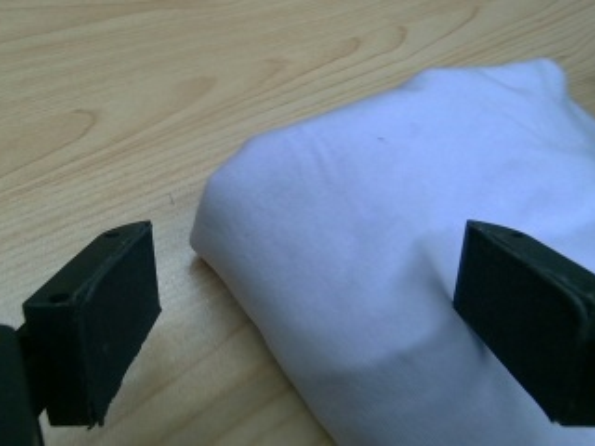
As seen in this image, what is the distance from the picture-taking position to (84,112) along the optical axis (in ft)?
0.474

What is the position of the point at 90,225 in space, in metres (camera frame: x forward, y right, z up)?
(0.124, -0.066, -0.001)

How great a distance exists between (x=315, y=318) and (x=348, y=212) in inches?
1.19

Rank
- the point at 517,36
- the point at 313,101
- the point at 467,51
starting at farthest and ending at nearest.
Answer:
the point at 517,36 > the point at 467,51 > the point at 313,101

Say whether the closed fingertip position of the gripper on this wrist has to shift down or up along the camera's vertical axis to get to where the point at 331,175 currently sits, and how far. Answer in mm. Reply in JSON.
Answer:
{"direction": "up", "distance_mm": 21}

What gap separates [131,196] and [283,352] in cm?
7.6

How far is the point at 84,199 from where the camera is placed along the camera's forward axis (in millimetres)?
128

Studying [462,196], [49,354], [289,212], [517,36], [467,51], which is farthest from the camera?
[517,36]

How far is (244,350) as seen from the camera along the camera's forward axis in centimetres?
11.8

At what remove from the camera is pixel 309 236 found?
101mm

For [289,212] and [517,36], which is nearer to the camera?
[289,212]

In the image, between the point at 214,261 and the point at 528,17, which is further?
the point at 528,17

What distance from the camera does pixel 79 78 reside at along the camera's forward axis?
0.151m

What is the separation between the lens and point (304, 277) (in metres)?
0.097

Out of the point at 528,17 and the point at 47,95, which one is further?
the point at 528,17

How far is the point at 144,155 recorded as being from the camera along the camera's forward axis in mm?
142

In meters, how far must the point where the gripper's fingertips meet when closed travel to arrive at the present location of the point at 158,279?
0.045

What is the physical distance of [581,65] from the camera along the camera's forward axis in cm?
24.7

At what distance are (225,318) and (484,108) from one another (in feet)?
0.404

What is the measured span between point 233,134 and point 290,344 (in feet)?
0.301

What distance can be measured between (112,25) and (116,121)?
57 mm

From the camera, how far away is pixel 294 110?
0.171m

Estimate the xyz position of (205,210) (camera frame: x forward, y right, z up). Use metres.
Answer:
(0.100, -0.023, 0.003)

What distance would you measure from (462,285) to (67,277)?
0.274 feet

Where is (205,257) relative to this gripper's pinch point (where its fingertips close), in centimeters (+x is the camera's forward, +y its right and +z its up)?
(0.2, -2.7, -0.2)

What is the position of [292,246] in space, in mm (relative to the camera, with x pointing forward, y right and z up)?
(99, -1, -6)

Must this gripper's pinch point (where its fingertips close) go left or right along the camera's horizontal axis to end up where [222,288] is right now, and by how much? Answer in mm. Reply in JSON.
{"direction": "left", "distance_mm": 24}
